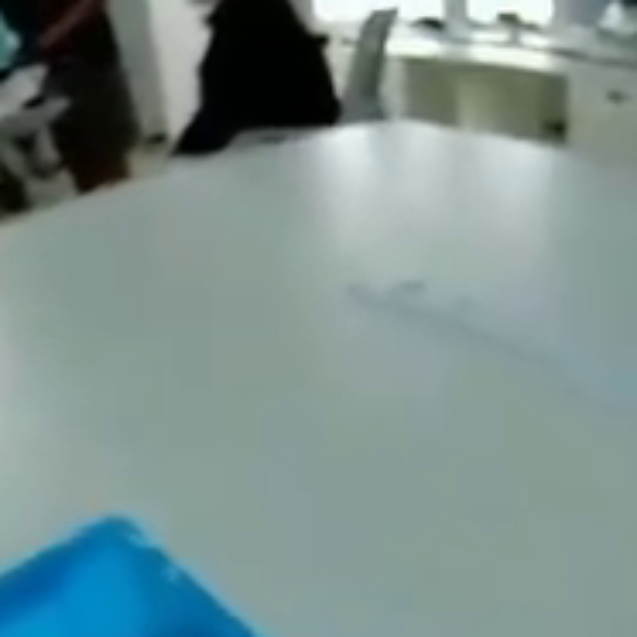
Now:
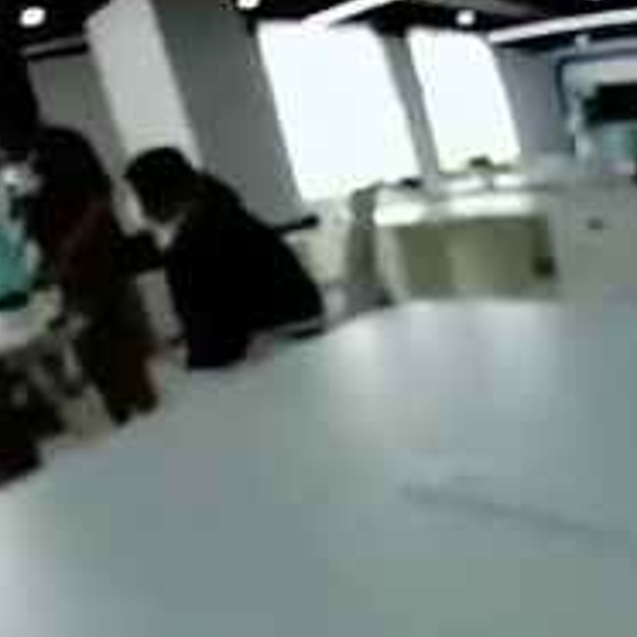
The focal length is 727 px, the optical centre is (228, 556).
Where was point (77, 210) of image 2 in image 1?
[69, 1]
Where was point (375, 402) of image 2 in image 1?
[349, 206]
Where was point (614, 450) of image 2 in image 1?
[584, 294]
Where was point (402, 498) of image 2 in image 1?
[346, 297]
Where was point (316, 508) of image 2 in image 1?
[253, 295]
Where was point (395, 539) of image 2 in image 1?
[329, 335]
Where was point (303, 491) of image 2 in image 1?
[243, 277]
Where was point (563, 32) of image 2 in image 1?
out of view
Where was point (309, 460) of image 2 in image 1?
[258, 249]
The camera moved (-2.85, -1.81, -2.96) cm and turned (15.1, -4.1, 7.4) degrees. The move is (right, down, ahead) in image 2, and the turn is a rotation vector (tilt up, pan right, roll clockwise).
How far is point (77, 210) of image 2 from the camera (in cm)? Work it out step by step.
In image 1: (69, 1)
Lens distortion: too large to triangulate
Depth ≈ 217.7 cm
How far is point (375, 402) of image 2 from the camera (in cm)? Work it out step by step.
In image 1: (349, 206)
Lens distortion: too large to triangulate
Depth ≈ 72.7 cm
